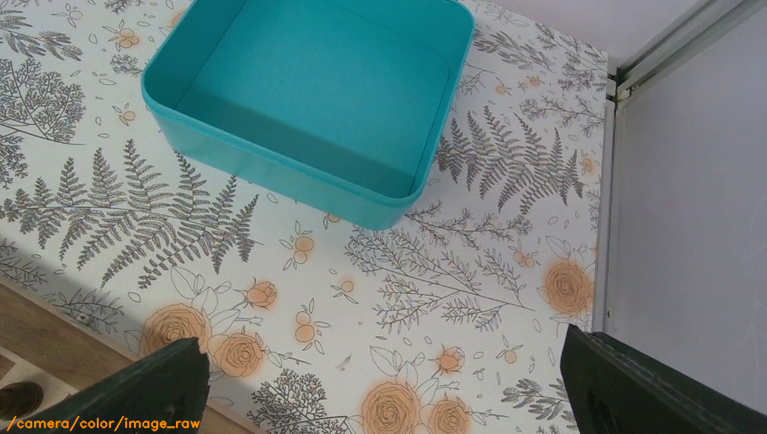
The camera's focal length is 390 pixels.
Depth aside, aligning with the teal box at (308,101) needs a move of 70 mm left and 25 mm up.
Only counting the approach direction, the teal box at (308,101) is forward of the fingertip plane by 248 mm.
